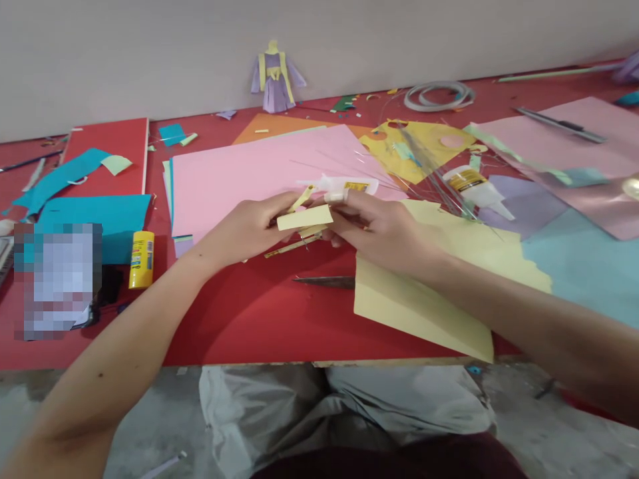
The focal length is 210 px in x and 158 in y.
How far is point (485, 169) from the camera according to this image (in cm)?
35.5

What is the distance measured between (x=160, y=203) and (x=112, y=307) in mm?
200

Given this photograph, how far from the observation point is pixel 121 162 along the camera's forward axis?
28.1 centimetres

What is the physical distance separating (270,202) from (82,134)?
470mm

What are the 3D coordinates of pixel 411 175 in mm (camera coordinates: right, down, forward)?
(123, -121, 340)

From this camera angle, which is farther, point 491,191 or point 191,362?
point 491,191

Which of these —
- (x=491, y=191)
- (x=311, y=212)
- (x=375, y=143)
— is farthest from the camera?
(x=375, y=143)

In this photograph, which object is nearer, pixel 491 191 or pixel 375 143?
pixel 491 191

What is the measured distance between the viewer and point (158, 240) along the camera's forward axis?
24.9 cm

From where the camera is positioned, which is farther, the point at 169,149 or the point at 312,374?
the point at 312,374

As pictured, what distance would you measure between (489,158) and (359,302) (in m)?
0.34

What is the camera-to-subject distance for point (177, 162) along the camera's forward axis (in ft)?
1.00

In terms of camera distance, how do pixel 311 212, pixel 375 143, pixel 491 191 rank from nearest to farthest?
pixel 311 212, pixel 491 191, pixel 375 143

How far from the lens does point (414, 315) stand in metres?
0.23

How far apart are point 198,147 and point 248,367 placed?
50.0cm

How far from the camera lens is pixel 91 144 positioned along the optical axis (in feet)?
0.94

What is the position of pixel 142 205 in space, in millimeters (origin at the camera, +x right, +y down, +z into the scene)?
(-266, -69, 259)

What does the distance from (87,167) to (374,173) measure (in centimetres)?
46.6

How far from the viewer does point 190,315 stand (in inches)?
8.39

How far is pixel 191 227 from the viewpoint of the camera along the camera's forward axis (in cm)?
25.3

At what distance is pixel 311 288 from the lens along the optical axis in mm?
245

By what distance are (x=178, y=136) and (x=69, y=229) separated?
0.934 ft

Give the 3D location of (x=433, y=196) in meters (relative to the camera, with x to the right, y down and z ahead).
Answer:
(0.143, -0.076, 0.326)
